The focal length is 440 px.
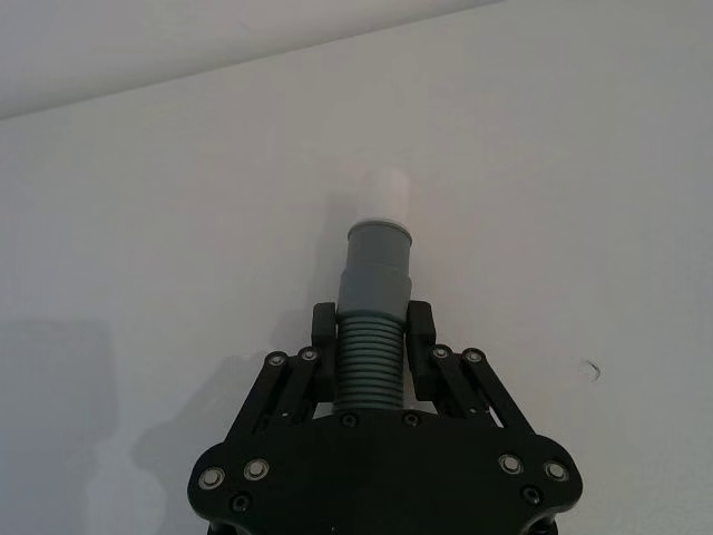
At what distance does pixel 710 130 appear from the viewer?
0.228 m

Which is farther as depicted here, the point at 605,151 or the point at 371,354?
the point at 605,151

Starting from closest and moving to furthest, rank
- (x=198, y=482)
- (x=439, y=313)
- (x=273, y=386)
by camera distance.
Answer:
(x=198, y=482), (x=273, y=386), (x=439, y=313)

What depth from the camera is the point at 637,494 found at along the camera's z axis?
0.514 feet

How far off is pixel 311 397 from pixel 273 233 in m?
0.106

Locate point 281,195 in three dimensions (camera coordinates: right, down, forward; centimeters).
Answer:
(-4.0, -4.0, 23.8)

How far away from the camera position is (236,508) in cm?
9.5

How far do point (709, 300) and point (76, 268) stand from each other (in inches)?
11.86

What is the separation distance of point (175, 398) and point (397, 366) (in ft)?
0.334

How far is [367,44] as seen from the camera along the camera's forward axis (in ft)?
0.958

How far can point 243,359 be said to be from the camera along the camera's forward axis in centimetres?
19.7

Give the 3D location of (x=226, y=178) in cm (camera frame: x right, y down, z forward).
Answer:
(-7.3, -5.1, 24.7)

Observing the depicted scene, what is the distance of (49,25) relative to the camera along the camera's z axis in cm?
25.8

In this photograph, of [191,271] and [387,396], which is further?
[191,271]

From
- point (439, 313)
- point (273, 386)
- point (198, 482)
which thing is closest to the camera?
point (198, 482)

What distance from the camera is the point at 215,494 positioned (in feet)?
0.322

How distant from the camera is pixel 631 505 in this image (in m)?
0.155

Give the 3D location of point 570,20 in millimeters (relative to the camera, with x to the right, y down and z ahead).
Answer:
(141, -163, 283)

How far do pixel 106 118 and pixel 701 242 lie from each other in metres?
0.342

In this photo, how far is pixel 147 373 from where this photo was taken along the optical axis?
198 mm

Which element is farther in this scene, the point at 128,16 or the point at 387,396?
the point at 128,16

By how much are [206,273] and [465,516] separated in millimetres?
168
